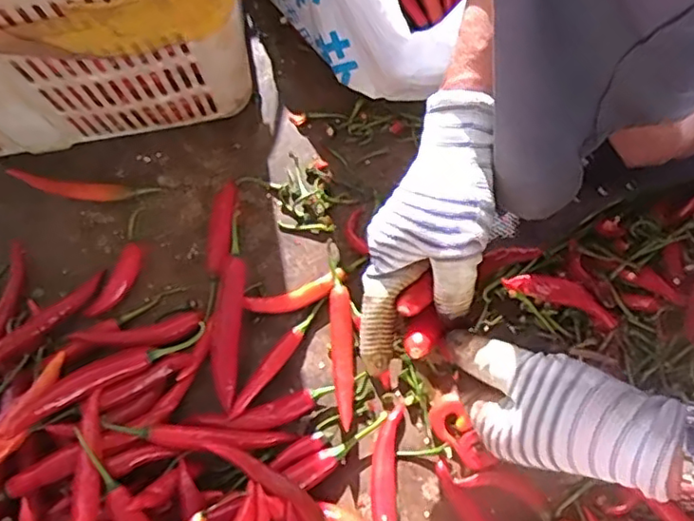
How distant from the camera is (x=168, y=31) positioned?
0.453 metres

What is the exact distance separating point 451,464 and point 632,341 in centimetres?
17.8

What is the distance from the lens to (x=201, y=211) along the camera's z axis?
1.906 feet

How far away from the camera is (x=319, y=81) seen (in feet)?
2.047

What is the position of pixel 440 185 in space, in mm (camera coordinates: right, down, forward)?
(59, -47, 386)

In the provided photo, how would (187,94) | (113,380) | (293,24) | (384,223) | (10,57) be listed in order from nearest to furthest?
(384,223)
(10,57)
(113,380)
(187,94)
(293,24)

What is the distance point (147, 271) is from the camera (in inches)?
22.06

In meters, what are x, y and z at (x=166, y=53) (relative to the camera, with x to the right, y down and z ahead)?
(-0.140, -0.161, 0.480)

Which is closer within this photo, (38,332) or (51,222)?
(38,332)

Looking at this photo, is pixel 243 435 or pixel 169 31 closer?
pixel 169 31

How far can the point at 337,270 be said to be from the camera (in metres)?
0.543

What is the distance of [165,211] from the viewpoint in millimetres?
585

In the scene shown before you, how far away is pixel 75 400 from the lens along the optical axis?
1.571 feet

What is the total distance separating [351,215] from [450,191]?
0.194 meters

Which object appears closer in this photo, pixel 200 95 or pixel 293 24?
pixel 200 95

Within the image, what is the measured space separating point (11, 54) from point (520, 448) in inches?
17.08

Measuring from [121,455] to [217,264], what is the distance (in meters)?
0.171

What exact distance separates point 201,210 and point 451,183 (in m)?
0.285

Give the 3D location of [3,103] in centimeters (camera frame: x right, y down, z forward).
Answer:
(-27.8, -12.7, 50.4)

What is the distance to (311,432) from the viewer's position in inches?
19.88

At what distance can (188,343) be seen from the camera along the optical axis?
51.8 cm

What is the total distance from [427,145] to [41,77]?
0.308 m

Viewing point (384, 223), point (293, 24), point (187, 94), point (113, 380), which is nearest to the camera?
point (384, 223)
